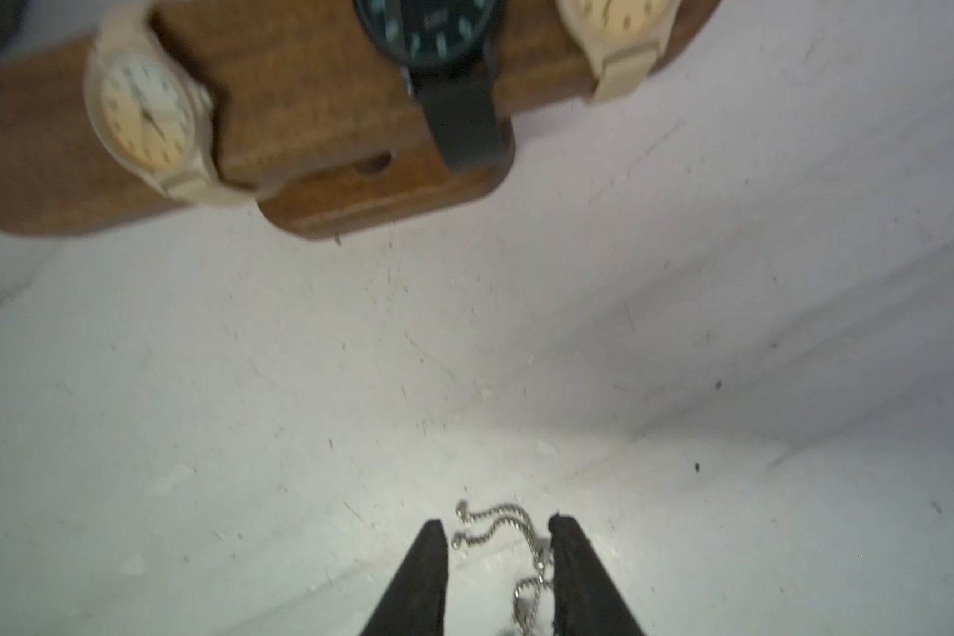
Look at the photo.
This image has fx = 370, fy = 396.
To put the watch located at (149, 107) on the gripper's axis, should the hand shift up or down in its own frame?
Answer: up
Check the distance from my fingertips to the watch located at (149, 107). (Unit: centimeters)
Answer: ~14.7 cm
